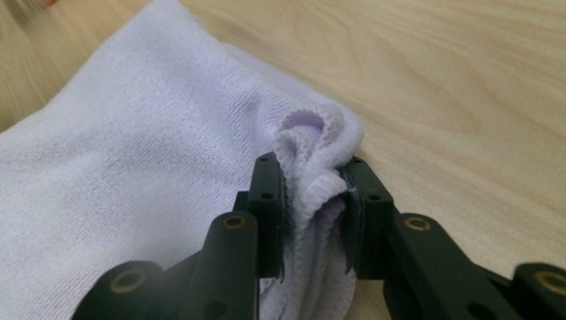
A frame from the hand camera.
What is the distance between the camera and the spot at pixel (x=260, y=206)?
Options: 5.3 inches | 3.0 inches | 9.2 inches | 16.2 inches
3.0 inches
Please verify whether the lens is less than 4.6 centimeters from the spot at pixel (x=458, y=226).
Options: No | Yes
No
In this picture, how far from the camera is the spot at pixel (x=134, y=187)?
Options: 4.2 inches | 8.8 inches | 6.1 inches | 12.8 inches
6.1 inches
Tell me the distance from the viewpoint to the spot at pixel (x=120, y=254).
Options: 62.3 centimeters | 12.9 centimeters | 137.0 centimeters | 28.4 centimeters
12.9 centimeters
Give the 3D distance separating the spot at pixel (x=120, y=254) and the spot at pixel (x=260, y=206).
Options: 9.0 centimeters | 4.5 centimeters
9.0 centimeters
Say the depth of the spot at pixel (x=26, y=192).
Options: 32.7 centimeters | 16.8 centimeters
16.8 centimeters
